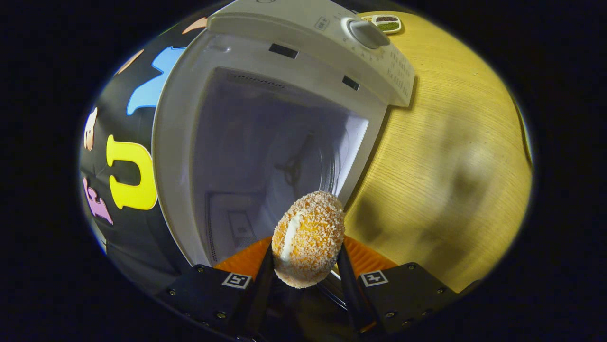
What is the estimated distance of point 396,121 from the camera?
0.177 m

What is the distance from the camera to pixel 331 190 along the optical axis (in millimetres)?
218

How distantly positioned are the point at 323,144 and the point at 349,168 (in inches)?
2.77

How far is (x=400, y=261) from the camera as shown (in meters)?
0.143

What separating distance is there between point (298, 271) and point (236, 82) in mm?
191

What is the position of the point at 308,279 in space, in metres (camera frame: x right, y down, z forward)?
(0.004, 0.095, 0.095)

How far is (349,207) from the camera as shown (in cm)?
23.7

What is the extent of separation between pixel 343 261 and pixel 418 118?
208 millimetres

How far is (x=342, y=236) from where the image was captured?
11.2cm

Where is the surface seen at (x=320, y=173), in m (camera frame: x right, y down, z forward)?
(0.028, -0.002, 0.242)

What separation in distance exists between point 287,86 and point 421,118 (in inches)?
6.80

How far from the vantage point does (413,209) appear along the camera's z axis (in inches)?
5.85

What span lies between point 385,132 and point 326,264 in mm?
204

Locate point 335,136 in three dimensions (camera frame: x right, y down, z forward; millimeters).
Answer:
(47, -65, 220)

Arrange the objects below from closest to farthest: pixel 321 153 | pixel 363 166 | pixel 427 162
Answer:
pixel 427 162
pixel 363 166
pixel 321 153

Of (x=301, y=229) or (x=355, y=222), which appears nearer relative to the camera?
(x=301, y=229)

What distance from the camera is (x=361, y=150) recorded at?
0.612ft

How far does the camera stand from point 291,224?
0.359 feet

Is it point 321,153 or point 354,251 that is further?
point 321,153

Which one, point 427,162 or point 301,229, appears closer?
point 301,229

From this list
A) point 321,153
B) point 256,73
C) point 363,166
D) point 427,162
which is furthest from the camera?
point 321,153

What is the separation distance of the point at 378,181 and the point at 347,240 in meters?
0.116

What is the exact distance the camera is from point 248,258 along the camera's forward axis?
93 millimetres
